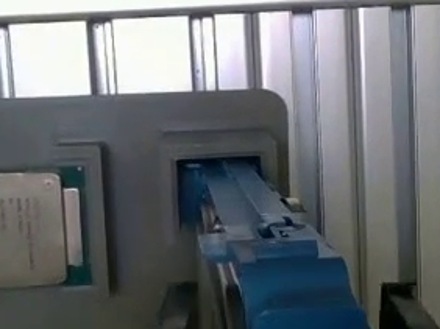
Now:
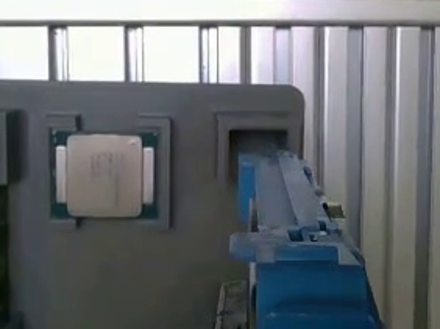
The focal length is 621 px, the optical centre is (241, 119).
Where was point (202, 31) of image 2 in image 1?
[188, 23]
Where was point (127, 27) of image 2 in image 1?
[88, 22]
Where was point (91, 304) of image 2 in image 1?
out of view
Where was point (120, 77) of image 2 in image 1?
[82, 89]
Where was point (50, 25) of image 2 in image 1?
out of view
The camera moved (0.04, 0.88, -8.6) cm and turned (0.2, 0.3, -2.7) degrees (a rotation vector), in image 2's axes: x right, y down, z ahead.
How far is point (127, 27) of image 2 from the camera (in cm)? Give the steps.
Match in image 1: (88, 22)
Lens distortion: small
With the camera's turn undone = (88, 22) rotated by (-0.2, -0.3, 2.7) degrees = (89, 17)
Parallax in x = 89 - 127 = -38 px
Pixels from centre = 89 - 241 = -152 px
Depth = (focal length × move right - pixels from centre × move ahead) / parallax = (621 × 0.04 - (-152) × (-8.6)) / (-38) = (24.84 - 1307.2) / (-38) = -1282.36 / (-38) = 33.7 cm
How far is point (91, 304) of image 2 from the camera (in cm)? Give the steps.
Match in image 1: out of view, so can't triangulate
Depth ≈ 32.8 cm
